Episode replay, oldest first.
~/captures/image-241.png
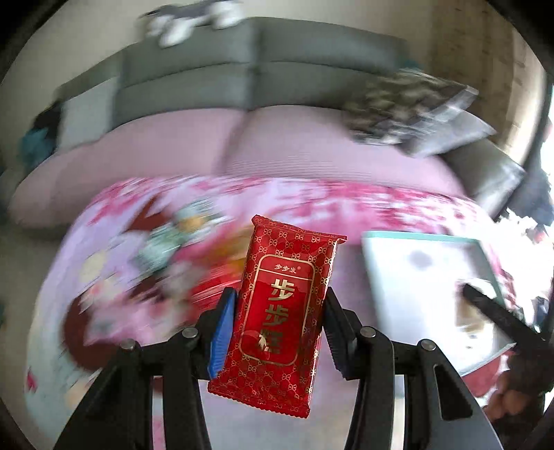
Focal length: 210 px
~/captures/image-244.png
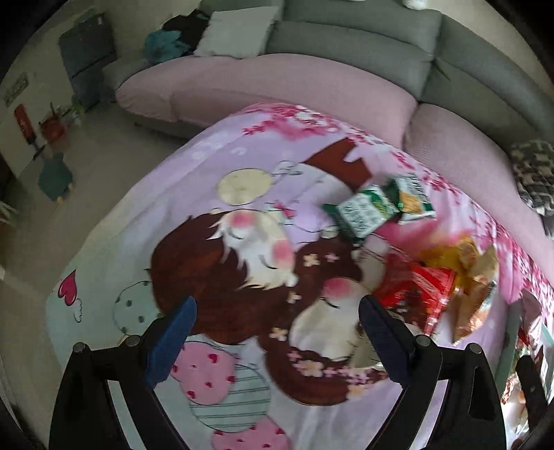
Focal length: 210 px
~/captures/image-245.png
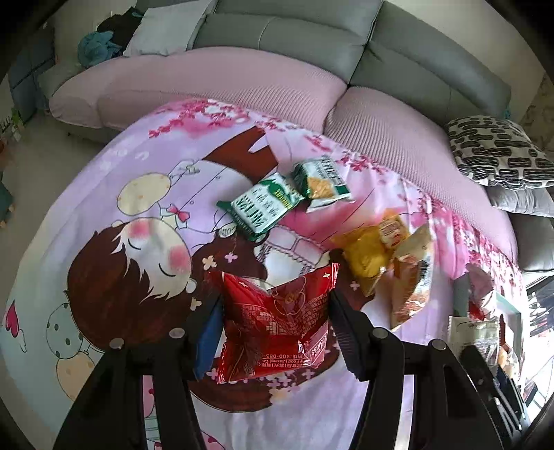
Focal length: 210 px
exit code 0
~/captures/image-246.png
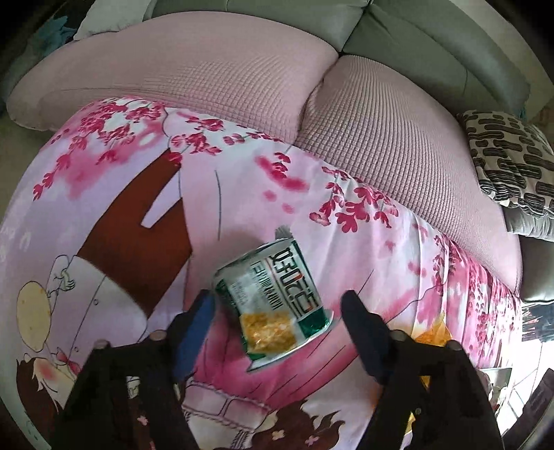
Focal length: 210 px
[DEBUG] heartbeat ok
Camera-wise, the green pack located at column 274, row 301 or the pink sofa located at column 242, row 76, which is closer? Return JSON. {"estimate": "green pack"}
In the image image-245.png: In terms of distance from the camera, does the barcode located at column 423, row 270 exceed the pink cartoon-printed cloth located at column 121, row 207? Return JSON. {"estimate": false}
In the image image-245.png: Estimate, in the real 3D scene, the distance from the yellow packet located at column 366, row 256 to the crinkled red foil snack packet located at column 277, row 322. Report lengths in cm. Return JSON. {"estimate_cm": 12.9}
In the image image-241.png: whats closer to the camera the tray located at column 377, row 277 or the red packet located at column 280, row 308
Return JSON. {"estimate": "red packet"}
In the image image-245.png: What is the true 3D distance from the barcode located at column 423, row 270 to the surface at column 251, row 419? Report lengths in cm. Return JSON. {"estimate_cm": 19.8}
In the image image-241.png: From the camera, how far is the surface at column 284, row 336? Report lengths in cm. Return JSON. {"estimate_cm": 9.4}
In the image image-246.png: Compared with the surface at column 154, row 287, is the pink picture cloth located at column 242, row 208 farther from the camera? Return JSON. {"estimate": true}
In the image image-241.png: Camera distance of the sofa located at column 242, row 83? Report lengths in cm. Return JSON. {"estimate_cm": 75.6}
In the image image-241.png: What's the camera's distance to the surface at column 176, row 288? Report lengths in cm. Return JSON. {"estimate_cm": 25.4}
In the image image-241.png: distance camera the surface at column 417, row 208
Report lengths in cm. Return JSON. {"estimate_cm": 37.3}
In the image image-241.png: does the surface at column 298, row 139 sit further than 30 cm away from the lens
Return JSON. {"estimate": true}
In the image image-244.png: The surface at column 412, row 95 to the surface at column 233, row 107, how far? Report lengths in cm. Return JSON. {"estimate_cm": 72.0}
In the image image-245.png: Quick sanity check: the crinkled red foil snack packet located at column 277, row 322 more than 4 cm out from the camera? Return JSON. {"estimate": true}
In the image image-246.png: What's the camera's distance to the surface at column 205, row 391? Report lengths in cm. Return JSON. {"estimate_cm": 11.0}
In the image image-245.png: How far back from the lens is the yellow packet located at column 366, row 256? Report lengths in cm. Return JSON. {"estimate_cm": 18.7}
